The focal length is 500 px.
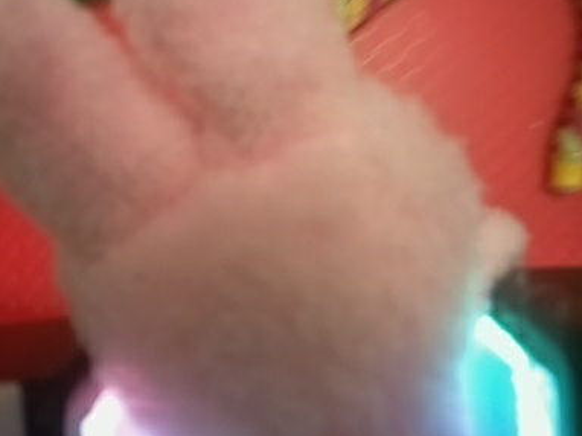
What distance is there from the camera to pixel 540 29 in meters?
0.204

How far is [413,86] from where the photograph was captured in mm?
205

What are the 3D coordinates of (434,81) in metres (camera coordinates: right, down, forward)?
(0.061, -0.057, 0.206)

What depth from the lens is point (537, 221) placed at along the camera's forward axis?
215mm

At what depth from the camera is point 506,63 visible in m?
0.206

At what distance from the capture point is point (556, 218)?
0.215 m

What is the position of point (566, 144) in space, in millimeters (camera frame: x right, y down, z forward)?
(116, -30, 202)

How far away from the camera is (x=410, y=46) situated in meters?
0.204

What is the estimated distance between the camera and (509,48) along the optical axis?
0.205 metres

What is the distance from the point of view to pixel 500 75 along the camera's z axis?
0.677 feet

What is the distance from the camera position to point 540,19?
8.02 inches
